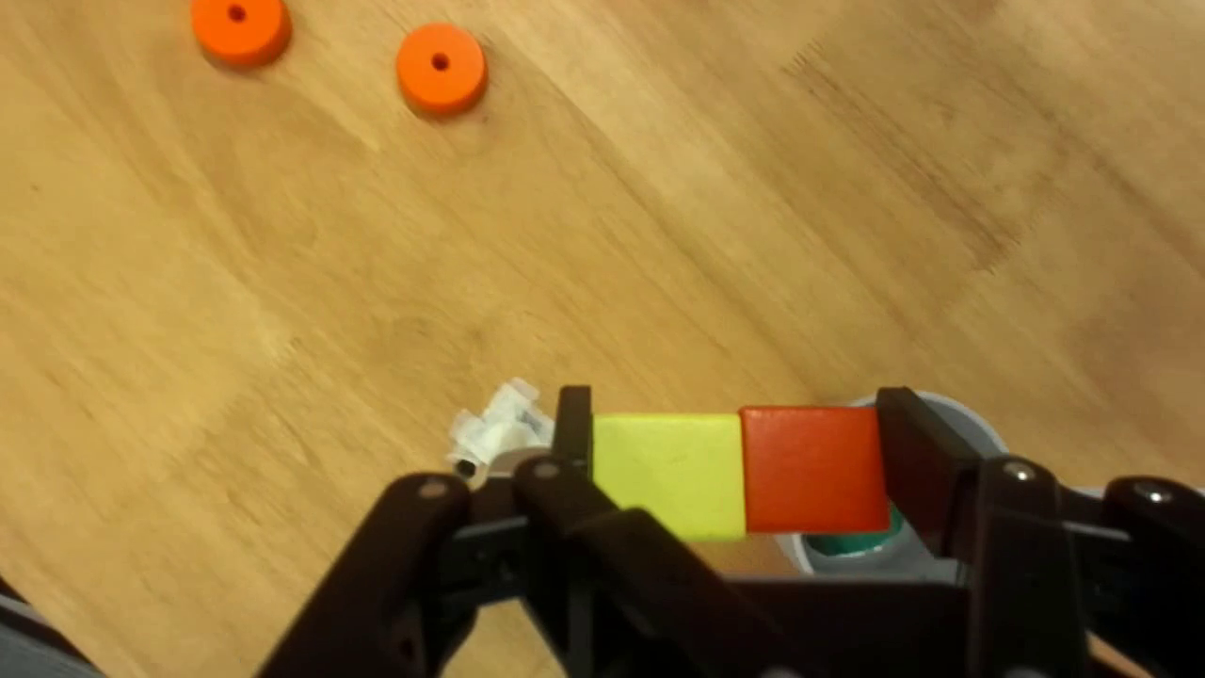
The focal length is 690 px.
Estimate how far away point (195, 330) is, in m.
0.280
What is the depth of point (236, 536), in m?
0.277
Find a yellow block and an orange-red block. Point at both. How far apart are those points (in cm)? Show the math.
Yellow block: pixel (666, 455), depth ≈ 15.9 cm
Orange-red block: pixel (813, 460), depth ≈ 16.1 cm
Gap across the image ≈ 3.5 cm
Depth gap = 16.1 - 15.9 = 0.2 cm
Total distance = √(gap across the image² + depth gap²) = √(3.5² + 0.2²) = 3.5 cm
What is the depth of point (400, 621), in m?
0.087
